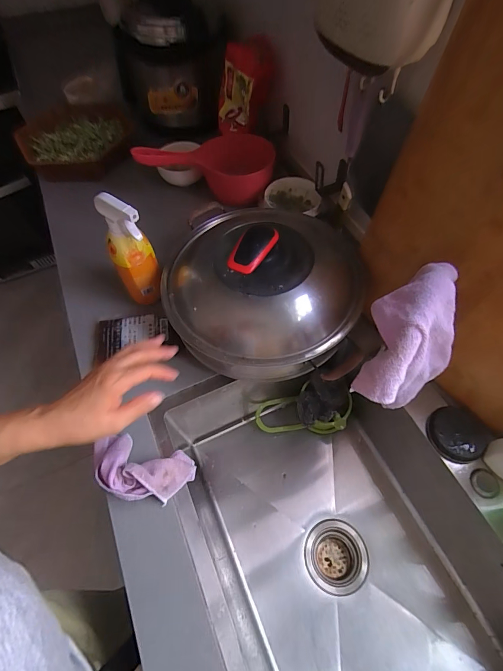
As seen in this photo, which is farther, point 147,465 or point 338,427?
point 338,427

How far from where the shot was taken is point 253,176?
2.360 ft

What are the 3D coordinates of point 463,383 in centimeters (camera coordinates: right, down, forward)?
(32.7, 7.4, 52.9)

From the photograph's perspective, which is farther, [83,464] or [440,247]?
[83,464]

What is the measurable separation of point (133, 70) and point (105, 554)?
1.322 metres

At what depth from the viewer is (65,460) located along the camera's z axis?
114.0cm

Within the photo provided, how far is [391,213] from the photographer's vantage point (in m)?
0.518

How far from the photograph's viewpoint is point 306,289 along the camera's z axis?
0.500 metres

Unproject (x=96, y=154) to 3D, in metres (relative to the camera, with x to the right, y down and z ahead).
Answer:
(-0.372, -0.437, 0.820)

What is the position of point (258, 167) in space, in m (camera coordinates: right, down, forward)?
(0.016, -0.349, 0.701)

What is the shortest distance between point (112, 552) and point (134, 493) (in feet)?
2.452

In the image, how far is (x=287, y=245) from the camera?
524 mm

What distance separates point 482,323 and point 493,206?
0.157 m

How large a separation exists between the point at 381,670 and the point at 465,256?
62.9 centimetres

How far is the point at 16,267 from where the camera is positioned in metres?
1.596

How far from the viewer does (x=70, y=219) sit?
2.853 ft

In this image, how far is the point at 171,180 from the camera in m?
0.808

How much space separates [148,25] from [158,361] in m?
0.785

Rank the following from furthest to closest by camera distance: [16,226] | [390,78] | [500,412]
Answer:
[16,226], [500,412], [390,78]

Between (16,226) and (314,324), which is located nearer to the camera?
(314,324)

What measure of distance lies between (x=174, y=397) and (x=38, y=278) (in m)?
1.616

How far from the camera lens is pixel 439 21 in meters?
0.366

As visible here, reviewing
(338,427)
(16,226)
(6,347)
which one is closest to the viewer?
(338,427)
